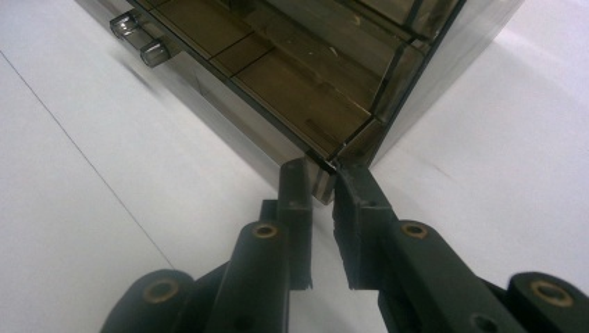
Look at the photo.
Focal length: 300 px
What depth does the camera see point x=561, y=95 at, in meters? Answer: 0.164 m.
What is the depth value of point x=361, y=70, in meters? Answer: 0.095 m.
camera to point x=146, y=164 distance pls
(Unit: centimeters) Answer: 13.3 cm.
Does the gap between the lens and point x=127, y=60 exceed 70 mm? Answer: Yep.
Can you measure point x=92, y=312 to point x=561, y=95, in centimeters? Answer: 24.3 cm.
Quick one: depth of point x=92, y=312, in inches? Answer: 4.2 in.
